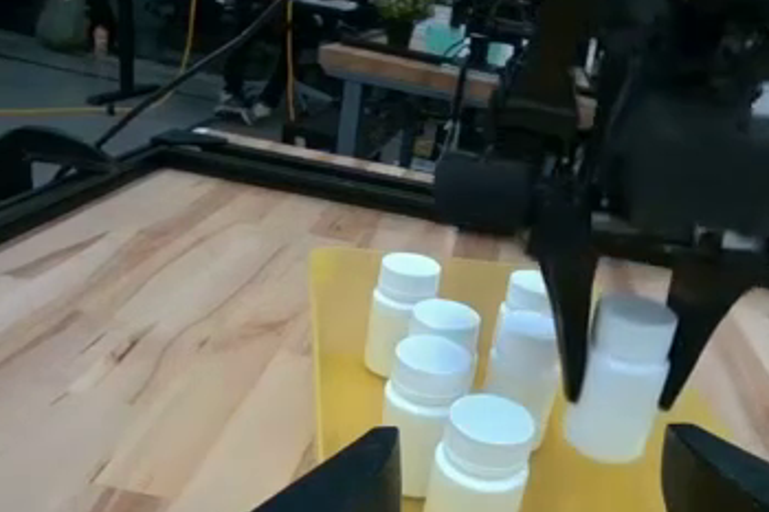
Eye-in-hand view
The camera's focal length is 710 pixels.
Looking at the image, does the held bottle at x=620, y=381 sit to the right of the end effector?
(A) No
(B) Yes
B
